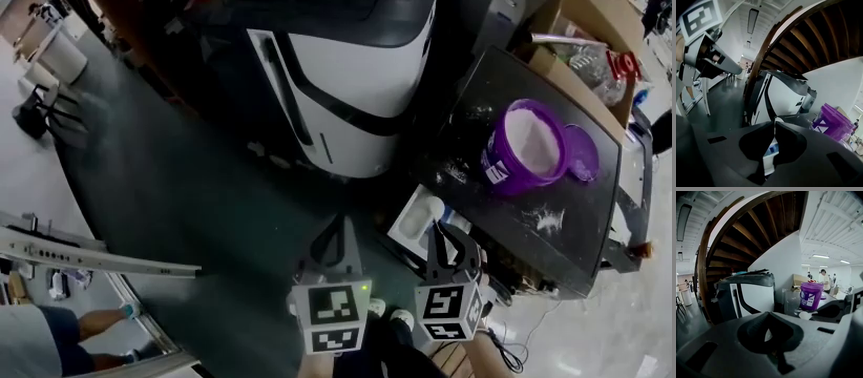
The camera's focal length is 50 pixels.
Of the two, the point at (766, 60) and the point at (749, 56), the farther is the point at (749, 56).
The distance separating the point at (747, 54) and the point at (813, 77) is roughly 4.76 meters.
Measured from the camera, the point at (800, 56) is 0.98 meters away.
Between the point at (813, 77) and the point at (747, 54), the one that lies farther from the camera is the point at (747, 54).
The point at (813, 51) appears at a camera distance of 0.76 meters.
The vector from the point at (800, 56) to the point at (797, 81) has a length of 1.00 meters.
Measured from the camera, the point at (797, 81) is 0.44 meters away.
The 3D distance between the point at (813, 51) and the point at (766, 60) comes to 1.10 meters.
